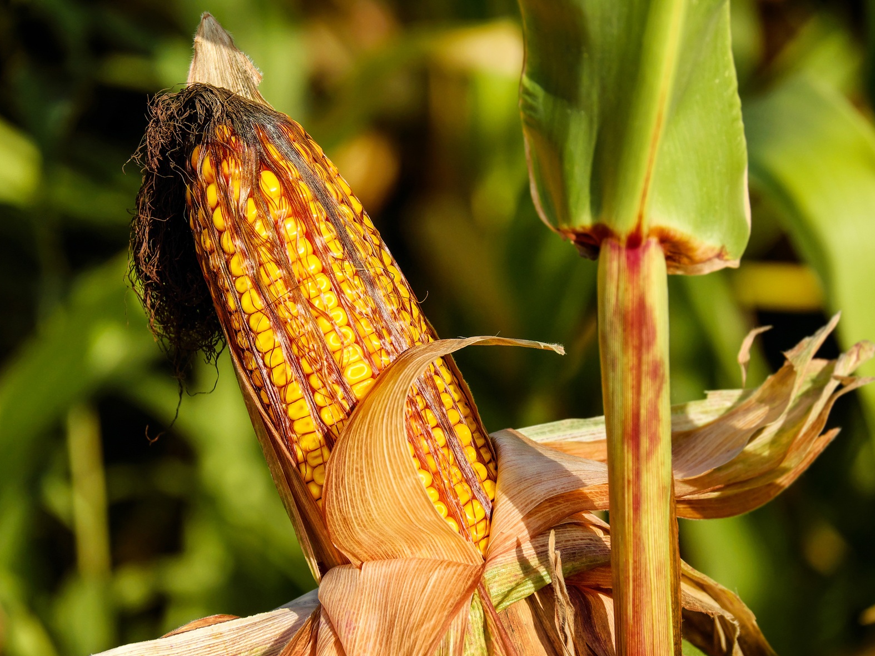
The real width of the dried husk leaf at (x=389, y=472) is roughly 0.051 metres.
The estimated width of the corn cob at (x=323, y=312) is 0.058 metres.
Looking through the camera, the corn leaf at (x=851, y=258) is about 0.543 metres away.
